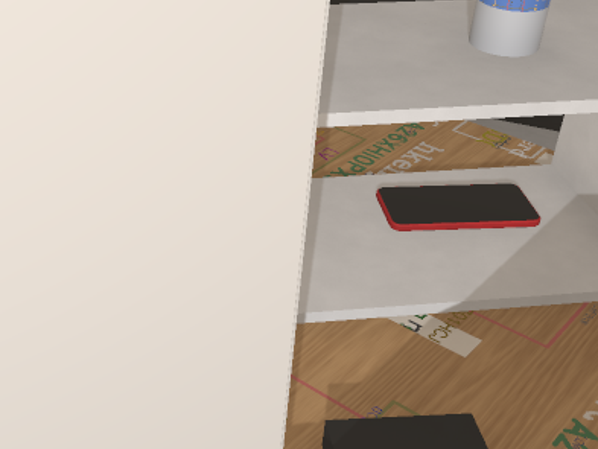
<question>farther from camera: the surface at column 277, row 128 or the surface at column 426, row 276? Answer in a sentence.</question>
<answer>Of the surface at column 277, row 128 and the surface at column 426, row 276, the camera is farther from the surface at column 426, row 276.</answer>
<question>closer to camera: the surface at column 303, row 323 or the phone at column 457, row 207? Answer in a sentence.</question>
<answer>Of the surface at column 303, row 323 and the phone at column 457, row 207, the one in front from the camera's view is the surface at column 303, row 323.</answer>
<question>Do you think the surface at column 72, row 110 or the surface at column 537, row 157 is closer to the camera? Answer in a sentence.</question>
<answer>Of the surface at column 72, row 110 and the surface at column 537, row 157, the one in front from the camera's view is the surface at column 72, row 110.</answer>
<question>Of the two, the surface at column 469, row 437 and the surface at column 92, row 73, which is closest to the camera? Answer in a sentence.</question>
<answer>Between the surface at column 469, row 437 and the surface at column 92, row 73, the lens is nearest to the surface at column 92, row 73.</answer>
